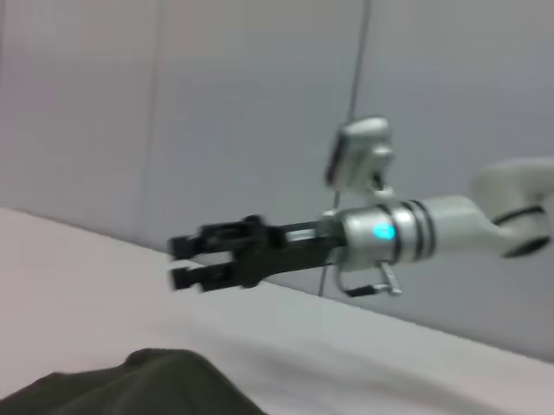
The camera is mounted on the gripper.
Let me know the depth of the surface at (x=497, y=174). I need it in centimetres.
53.1cm

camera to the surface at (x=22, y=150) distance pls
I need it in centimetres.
110.0cm

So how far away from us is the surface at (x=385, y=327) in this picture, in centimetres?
77.5cm

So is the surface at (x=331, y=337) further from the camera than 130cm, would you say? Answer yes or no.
no

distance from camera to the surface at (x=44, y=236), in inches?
37.9in

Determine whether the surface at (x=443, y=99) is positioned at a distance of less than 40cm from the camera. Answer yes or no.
no

